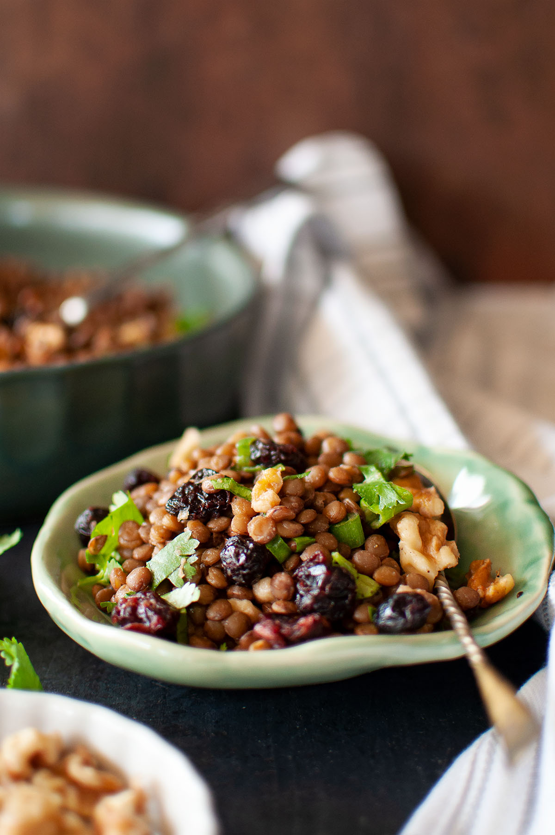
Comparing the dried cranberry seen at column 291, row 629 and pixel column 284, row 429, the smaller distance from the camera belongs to the dried cranberry seen at column 291, row 629.
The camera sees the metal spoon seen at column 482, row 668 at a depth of 26.0 cm.
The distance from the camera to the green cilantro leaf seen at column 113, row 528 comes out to 31.8 cm.
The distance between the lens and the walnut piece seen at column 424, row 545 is 30.6 cm.
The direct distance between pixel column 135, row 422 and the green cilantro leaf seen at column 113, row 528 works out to 7.3 cm.
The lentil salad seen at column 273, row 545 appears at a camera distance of 30.1 cm.
